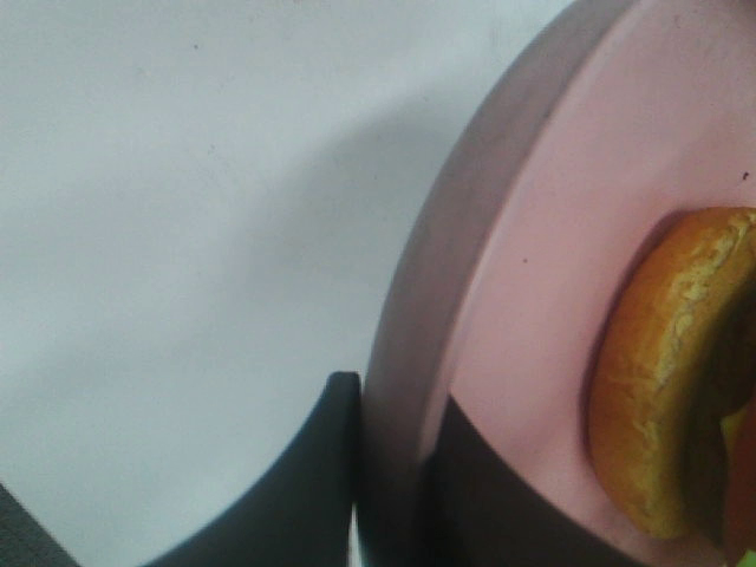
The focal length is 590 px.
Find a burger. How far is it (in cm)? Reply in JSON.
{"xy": [662, 391], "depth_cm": 13.9}
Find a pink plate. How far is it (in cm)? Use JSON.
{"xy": [532, 236], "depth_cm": 12.7}
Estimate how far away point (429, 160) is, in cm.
31.8
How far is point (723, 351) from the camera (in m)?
0.140
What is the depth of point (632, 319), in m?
0.147
